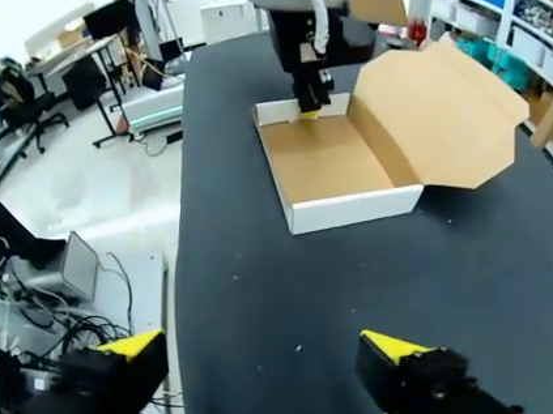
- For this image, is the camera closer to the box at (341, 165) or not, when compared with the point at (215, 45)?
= yes
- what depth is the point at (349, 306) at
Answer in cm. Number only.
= 22.0
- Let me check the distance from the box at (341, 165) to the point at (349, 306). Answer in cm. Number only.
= 17.4
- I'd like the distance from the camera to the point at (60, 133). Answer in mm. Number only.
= 2035
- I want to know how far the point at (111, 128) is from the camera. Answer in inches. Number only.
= 68.6
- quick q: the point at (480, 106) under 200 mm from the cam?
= no
